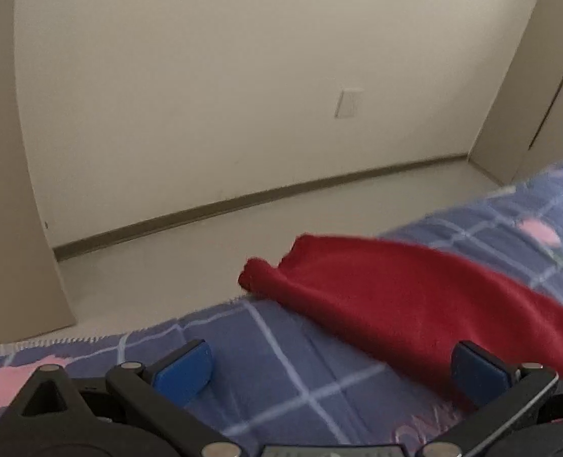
- Which one is more in the foreground, the pale floor at pixel x=176, y=266 or the quilt at pixel x=277, y=357?
- The quilt
- Depth of the outstretched sleeve at pixel x=429, y=302 from the viewer (cm)?
- Roughly 22.3 cm
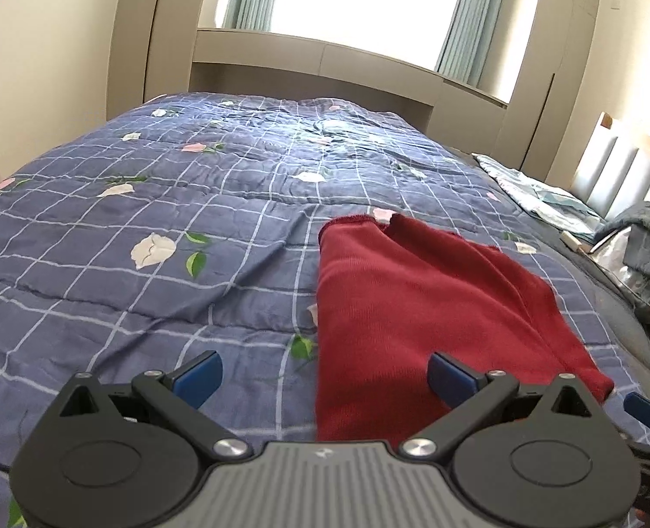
- Which one is more in the foreground, the dark red knit garment at pixel x=408, y=305 or the blue checked quilt at pixel x=147, y=235?
- The dark red knit garment
- Depth of point x=259, y=438 from the viewer (cm)?
- Roughly 15.8 cm
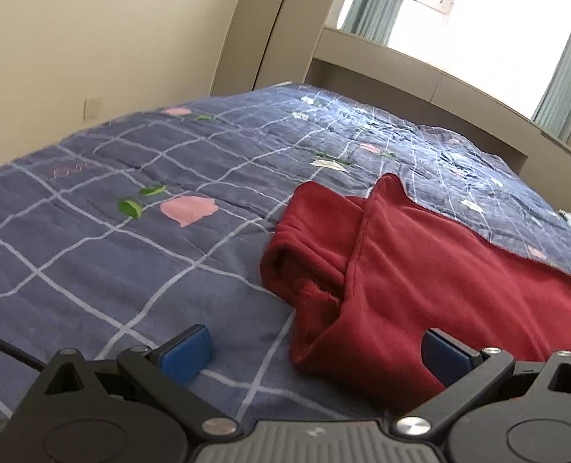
- Which one is more in the foreground, the navy blue quilt at pixel x=90, y=254 or point x=366, y=49?
- The navy blue quilt at pixel x=90, y=254
- Depth of point x=381, y=326 from the viewer (cm)?
- Roughly 17.1 cm
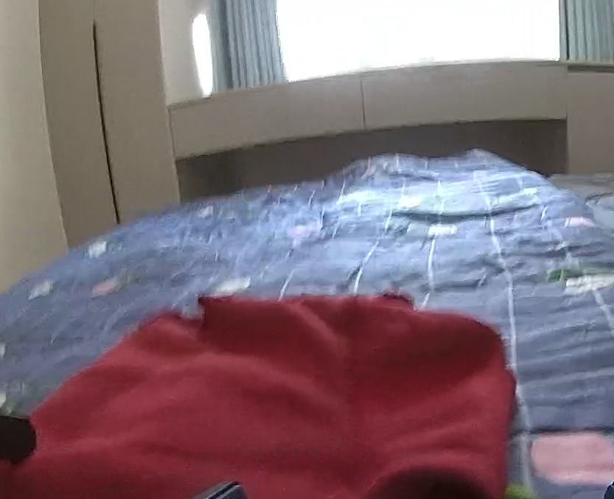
- Which one is more in the foreground, the garment at pixel x=287, y=404 or point x=573, y=107?
- The garment at pixel x=287, y=404
- Depth of point x=393, y=113 from the viewer (cm)?
- Roughly 179.1 cm
